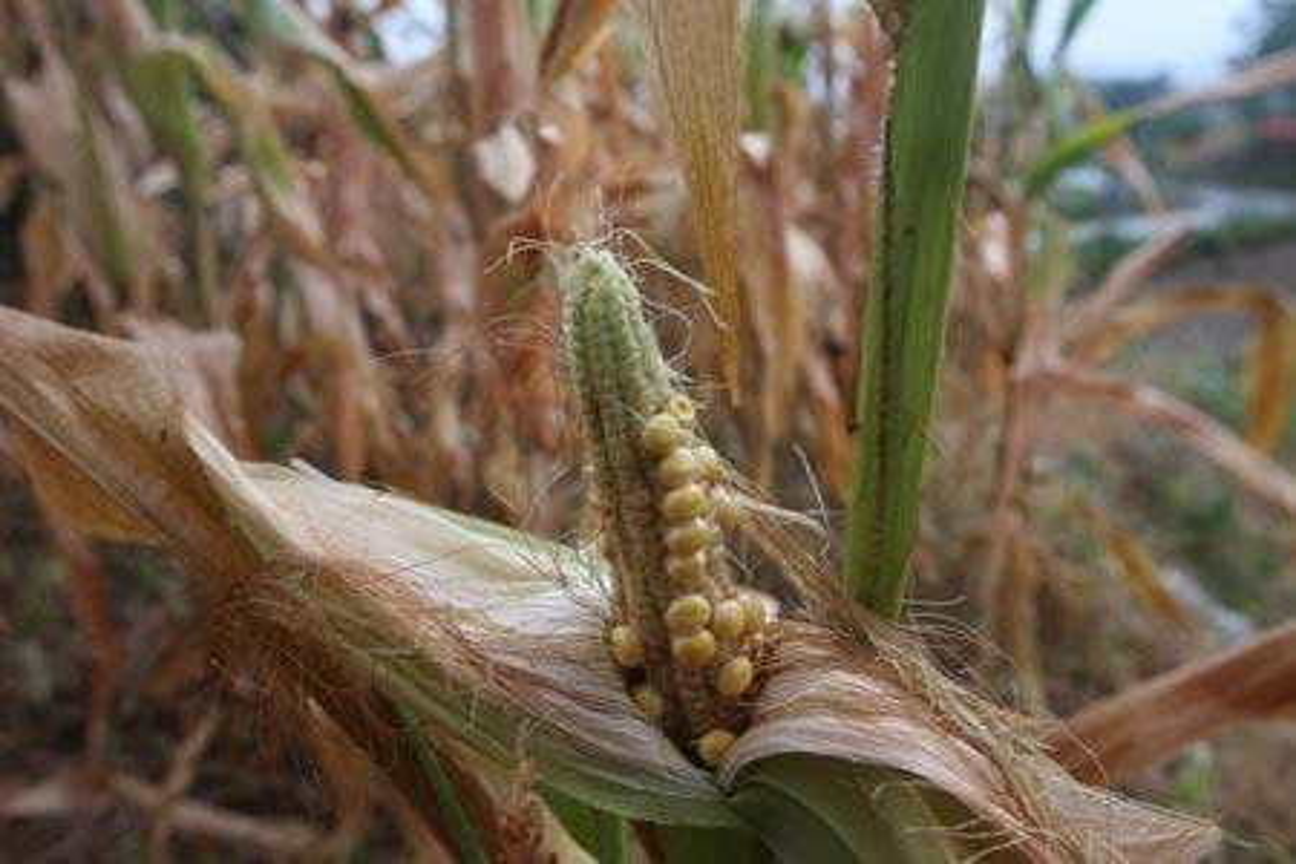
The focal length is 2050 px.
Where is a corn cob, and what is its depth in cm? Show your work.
Pixel: (660, 519)
Edges: (591, 249), (718, 761)
Size in the image = √((718 − 591)² + (761 − 249)²) = 528 px
True size ≈ 12.5 cm
Depth = focal length × true size ÷ size in the image = 2050 × 12.5 ÷ 528 = 48.5 cm
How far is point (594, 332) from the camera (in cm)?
47.3
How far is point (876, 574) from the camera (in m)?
0.500
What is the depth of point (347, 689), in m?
0.528
